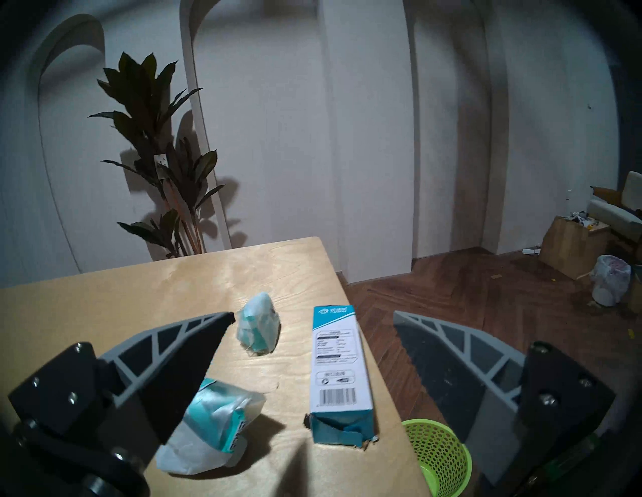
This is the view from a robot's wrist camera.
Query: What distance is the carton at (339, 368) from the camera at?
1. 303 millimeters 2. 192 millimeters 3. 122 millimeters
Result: 2
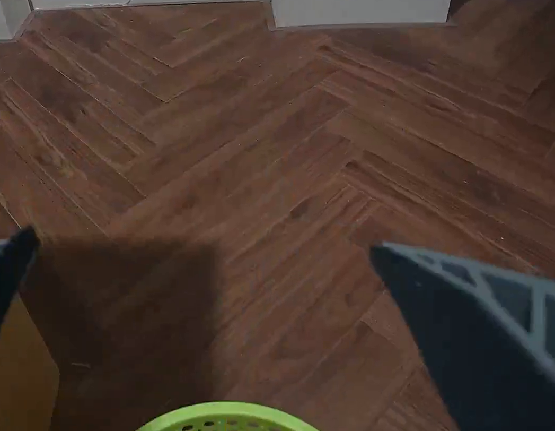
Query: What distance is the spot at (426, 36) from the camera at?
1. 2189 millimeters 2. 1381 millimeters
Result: 2
